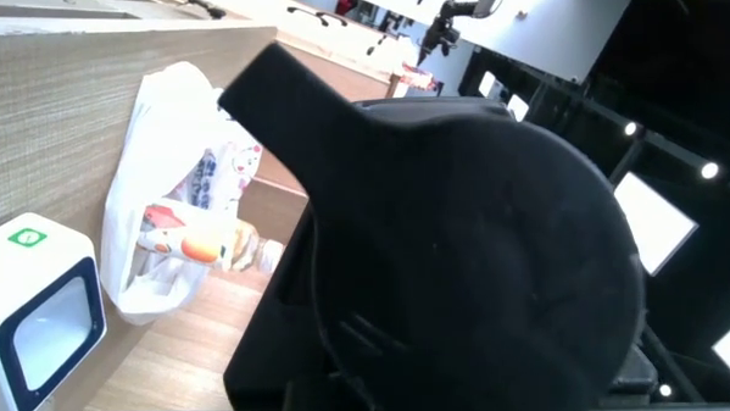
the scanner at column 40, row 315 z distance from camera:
28 cm
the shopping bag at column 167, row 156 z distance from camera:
40 cm
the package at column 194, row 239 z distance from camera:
45 cm
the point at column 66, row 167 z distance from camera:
34 cm
